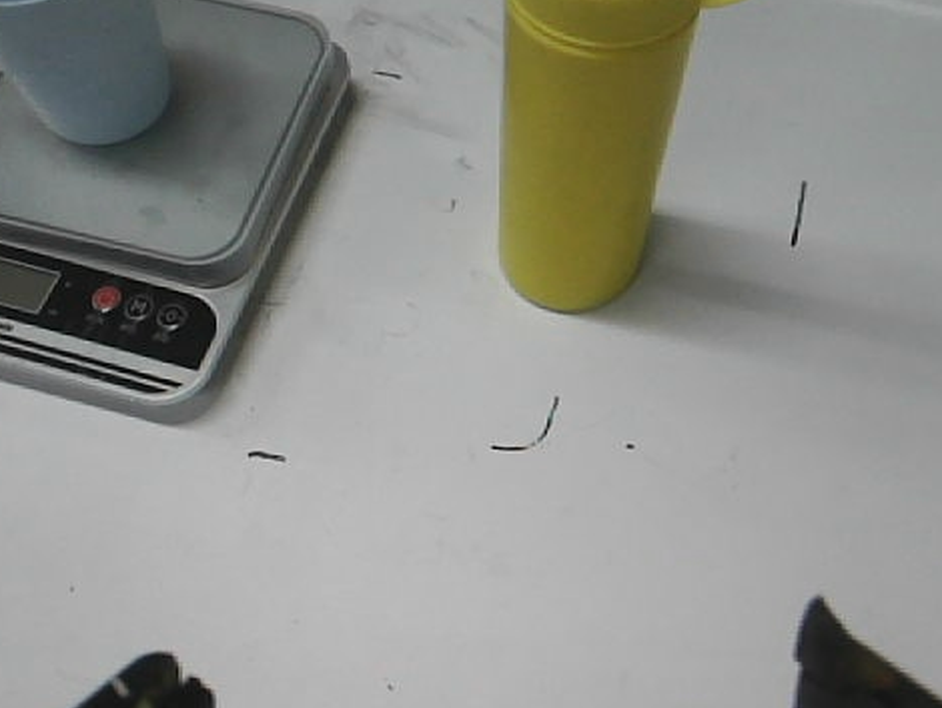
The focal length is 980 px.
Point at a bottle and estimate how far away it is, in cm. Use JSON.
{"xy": [596, 57], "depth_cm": 30.4}
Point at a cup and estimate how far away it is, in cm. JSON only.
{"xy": [79, 49], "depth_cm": 36.6}
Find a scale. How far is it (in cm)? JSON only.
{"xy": [75, 269], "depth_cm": 41.3}
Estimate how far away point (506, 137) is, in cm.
36.8
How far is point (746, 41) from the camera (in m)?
0.504
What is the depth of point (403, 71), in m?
0.494
